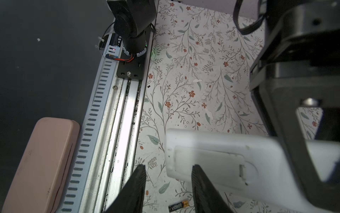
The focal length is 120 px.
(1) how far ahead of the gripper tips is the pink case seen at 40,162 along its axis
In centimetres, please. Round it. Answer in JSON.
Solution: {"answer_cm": 9}
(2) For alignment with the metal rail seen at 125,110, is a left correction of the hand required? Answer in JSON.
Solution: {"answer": true}
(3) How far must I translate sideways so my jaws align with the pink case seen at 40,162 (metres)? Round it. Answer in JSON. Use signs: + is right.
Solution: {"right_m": -0.24}
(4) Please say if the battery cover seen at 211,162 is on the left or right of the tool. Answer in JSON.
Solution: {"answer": "right"}
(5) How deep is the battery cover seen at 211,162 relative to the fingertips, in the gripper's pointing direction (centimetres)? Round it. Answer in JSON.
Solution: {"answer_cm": 1}
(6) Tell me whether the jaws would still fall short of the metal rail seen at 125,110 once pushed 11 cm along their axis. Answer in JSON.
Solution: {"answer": true}
